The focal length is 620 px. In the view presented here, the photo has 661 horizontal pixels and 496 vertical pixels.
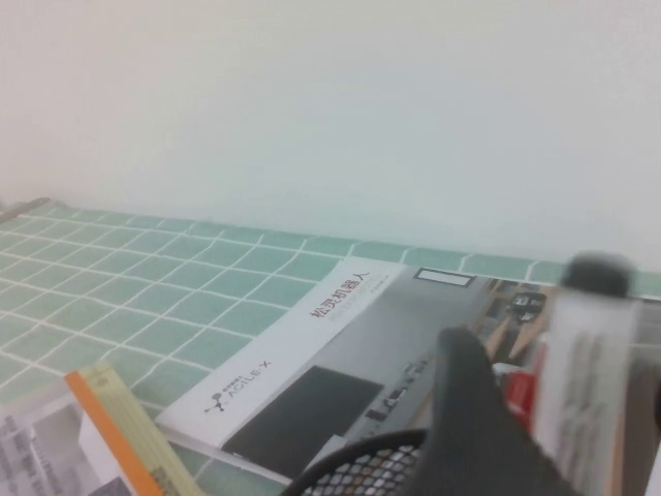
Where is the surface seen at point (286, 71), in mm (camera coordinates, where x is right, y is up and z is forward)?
(-28, 143, 487)

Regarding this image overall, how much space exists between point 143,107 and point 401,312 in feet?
1.083

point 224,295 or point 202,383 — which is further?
point 224,295

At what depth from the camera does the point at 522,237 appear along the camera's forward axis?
460 mm

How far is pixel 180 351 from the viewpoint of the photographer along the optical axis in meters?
0.421

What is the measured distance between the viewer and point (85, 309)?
0.499 metres

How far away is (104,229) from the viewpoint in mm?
653

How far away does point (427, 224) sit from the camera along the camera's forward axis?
1.619 feet

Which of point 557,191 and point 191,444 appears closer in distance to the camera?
point 191,444

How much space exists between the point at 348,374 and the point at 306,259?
0.522 ft

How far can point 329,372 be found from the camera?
37.5cm

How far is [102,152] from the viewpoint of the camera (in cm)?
65.5

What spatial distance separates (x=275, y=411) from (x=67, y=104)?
0.447m

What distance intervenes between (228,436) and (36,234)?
1.451 ft

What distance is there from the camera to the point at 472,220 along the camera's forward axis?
1.549 feet

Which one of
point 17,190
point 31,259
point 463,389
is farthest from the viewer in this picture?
point 17,190

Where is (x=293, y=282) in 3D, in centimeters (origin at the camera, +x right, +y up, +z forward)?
(-2.2, -2.1, 48.0)

